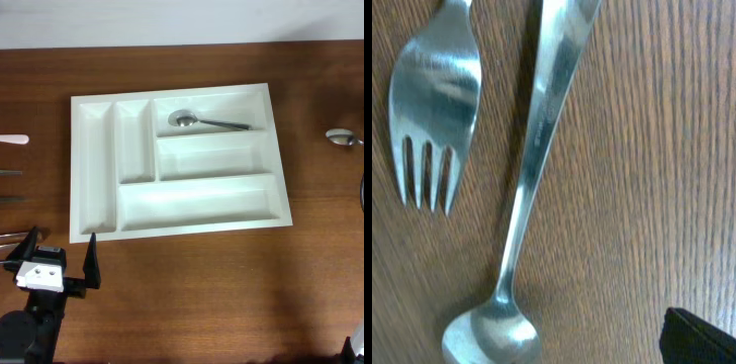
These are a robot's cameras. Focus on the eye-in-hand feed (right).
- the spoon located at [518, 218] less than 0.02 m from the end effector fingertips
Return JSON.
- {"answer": false}
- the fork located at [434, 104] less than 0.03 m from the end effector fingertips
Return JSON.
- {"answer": false}
